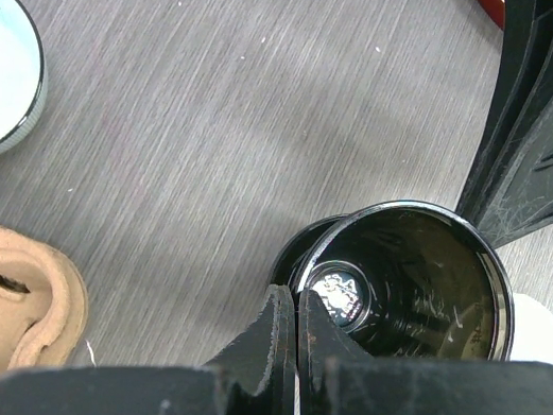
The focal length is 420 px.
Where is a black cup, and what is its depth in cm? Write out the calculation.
Pixel: (405, 275)
Opposite edges: (272, 273), (507, 282)
Span in the image = √((507 - 272)² + (282 - 273)²) = 235 px
Real span ≈ 10.9 cm
Depth = focal length · real span / span in the image = 420 · 10.9 / 235 = 19.5 cm
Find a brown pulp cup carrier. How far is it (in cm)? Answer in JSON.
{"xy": [23, 290], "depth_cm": 24.1}
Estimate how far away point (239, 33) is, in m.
0.307
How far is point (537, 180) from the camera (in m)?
0.153
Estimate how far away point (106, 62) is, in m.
0.286
